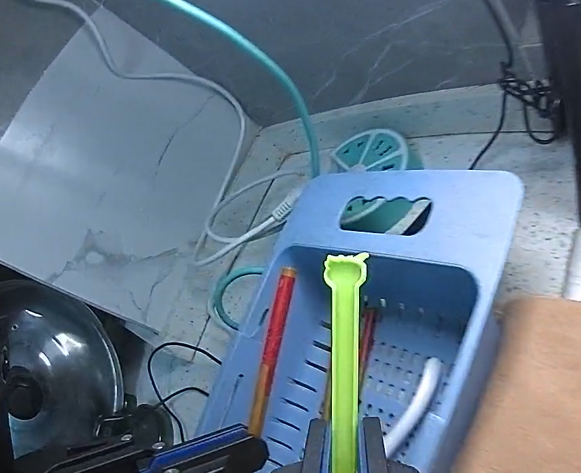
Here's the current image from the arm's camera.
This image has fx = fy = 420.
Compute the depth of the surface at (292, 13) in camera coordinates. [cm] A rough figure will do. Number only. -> 34
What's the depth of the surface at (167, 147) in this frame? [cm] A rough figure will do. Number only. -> 47
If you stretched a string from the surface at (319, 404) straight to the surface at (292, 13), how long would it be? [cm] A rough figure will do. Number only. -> 34
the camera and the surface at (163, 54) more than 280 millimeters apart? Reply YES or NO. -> YES
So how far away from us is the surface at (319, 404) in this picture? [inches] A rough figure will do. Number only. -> 12
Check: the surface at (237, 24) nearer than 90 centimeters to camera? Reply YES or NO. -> YES
